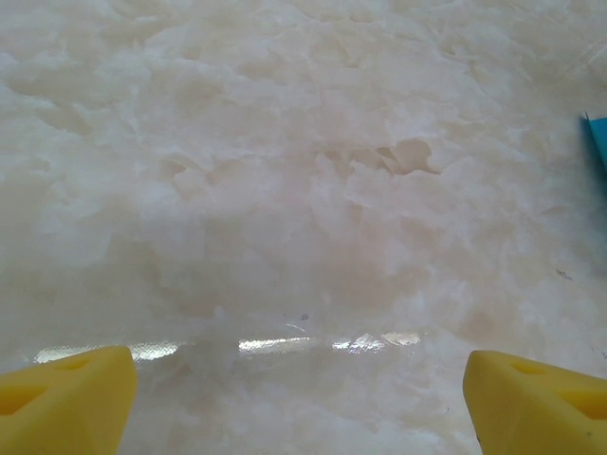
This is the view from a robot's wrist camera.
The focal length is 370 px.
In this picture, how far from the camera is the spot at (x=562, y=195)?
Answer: 0.266 metres
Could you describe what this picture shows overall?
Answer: A glossy, cream-coloured surface with a marble-like pattern fills most of the view, with bright reflections along a line near the bottom. Two yellow gripper fingers poke in at the lower left and lower right corners. Part of a blue-teal object is visible at the right edge.
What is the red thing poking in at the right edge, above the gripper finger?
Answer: The thing poking in there is blue-teal rather than red, and too little of it shows to say what it is.
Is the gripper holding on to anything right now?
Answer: No, its fingers are apart with nothing held between them.
